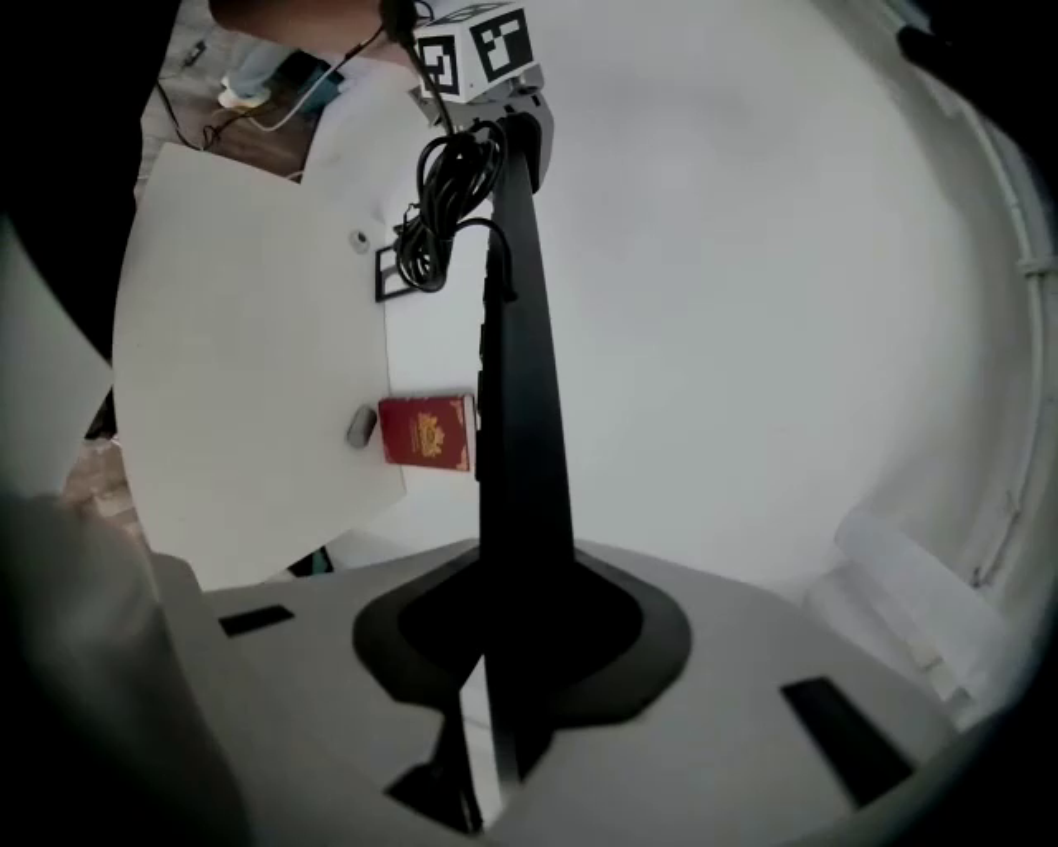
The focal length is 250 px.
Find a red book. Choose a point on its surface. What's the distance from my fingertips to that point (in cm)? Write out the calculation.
Where the fingertips would meet: pixel (513, 536), depth ≈ 10.7 cm
Red book: pixel (427, 435), depth ≈ 56.8 cm
Ahead = object depth - fingertip depth = 56.8 - 10.7 = 46.1 cm
Right of the fingertips ≈ -23.5 cm
Down from the fingertips ≈ -1.2 cm
Straight-line distance = √(ahead² + right² + down²) = √(46.1² + (-23.5)² + (-1.2)²) = 51.8 cm
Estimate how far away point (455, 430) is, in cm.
54.6
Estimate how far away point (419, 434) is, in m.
0.57
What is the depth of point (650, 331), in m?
0.44
